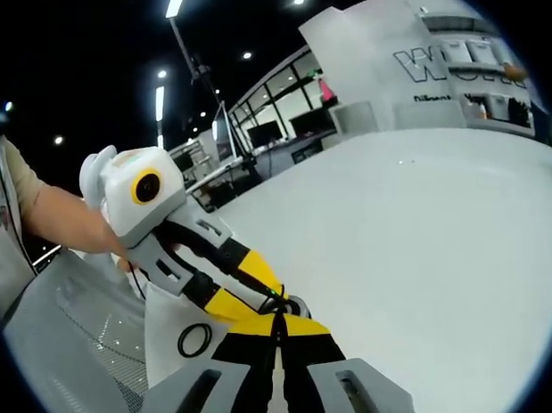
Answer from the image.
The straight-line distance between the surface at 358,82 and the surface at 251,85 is 250.7cm.
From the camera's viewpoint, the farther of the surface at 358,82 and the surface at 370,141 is the surface at 358,82.
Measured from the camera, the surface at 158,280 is 11.3cm away.
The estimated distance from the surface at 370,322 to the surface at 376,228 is 12.6cm.
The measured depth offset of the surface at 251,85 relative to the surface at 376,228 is 324.0cm.
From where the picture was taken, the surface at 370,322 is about 10.6cm away.
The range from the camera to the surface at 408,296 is 10.8cm.
